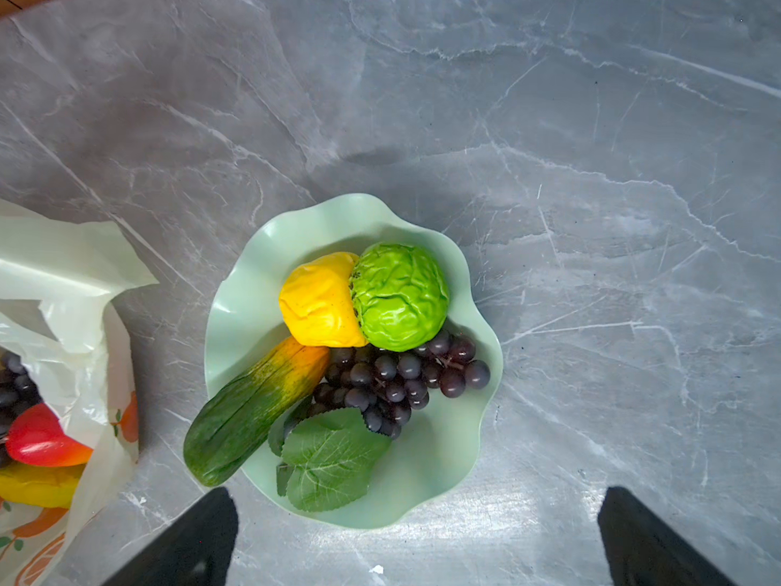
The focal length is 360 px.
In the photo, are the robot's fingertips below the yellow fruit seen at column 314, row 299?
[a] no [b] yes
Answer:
[b]
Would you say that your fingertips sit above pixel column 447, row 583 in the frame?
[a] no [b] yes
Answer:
[b]
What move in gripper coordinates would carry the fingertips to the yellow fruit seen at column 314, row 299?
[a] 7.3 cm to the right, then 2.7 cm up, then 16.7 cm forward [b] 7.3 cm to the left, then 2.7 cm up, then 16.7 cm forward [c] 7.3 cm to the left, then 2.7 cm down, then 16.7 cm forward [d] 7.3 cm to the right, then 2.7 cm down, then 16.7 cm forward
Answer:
[c]
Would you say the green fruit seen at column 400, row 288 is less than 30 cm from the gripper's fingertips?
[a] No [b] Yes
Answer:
[b]
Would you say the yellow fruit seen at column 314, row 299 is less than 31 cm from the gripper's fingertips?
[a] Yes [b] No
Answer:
[a]
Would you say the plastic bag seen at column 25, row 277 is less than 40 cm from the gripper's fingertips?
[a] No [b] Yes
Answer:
[b]
